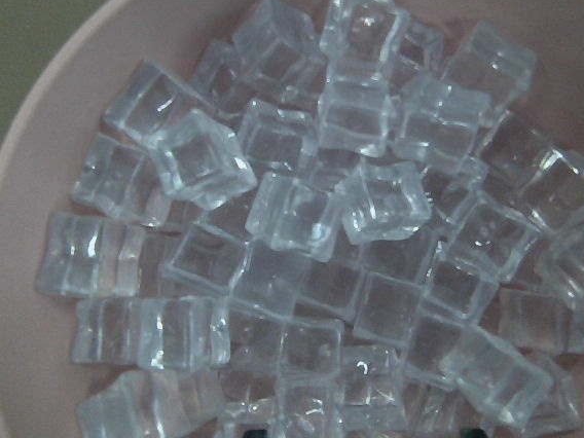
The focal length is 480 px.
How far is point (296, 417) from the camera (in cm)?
16.8
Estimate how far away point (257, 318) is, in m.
0.161
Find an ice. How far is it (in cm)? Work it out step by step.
Position in the image: (387, 207)
Endpoints: (345, 204), (425, 197)
Apparent size = √((425 − 345)² + (204 − 197)²) = 80 px
Actual size ≈ 2.6 cm
Distance from the camera = focal length × actual size / apparent size = 480 × 2.6 / 80 = 15.6 cm
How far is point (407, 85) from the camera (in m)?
0.152
